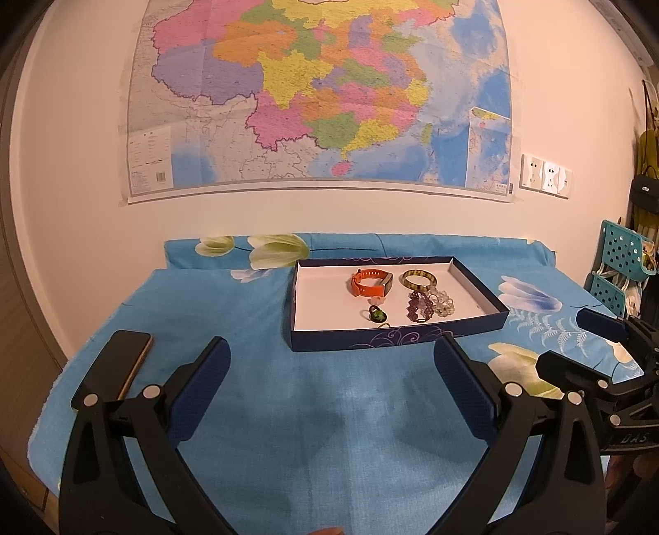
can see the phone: Yes
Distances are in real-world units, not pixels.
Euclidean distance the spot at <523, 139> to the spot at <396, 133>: 354mm
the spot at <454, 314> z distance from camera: 339mm
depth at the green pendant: 327mm
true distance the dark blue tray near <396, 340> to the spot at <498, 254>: 428mm
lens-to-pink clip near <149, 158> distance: Not in frame
